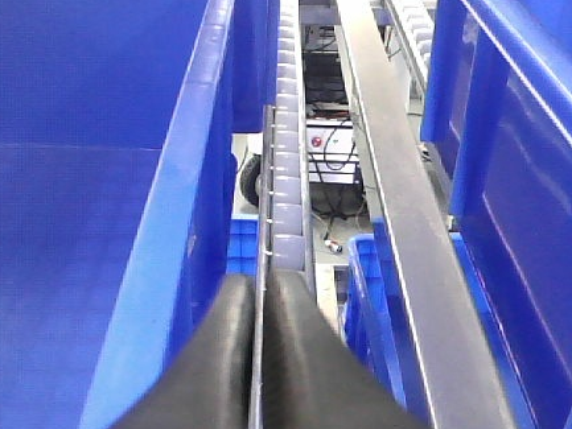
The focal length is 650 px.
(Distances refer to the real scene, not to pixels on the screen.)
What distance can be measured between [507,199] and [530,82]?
0.355 ft

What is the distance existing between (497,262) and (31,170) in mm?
336

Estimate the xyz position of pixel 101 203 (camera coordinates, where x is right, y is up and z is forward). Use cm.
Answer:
(-13.2, 0.7, 46.2)

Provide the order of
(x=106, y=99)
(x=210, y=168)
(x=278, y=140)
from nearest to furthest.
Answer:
(x=210, y=168)
(x=106, y=99)
(x=278, y=140)

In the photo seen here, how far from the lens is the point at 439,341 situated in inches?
11.75

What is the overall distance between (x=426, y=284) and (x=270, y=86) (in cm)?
28.7

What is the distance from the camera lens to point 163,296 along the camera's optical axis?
0.17 m

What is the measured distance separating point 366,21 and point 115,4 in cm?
34.1

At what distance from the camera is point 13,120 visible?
501mm

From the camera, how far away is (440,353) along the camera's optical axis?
0.29 meters

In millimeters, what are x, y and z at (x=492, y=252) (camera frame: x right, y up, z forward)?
(125, -23, 407)

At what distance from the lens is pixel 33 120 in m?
0.50

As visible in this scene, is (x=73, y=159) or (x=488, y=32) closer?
(x=488, y=32)

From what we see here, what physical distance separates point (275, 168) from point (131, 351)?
0.38 metres

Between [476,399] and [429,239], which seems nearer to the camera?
[476,399]

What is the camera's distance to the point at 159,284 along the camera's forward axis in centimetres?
17.6

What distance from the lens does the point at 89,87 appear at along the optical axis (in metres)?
0.48

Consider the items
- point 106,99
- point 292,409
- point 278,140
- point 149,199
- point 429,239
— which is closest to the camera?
point 292,409

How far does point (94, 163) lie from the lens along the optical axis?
0.50m

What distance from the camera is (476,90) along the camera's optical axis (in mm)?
396

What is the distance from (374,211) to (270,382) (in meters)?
0.31

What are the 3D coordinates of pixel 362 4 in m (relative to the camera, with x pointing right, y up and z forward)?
(0.092, 0.250, 0.763)

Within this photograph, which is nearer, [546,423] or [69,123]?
[546,423]
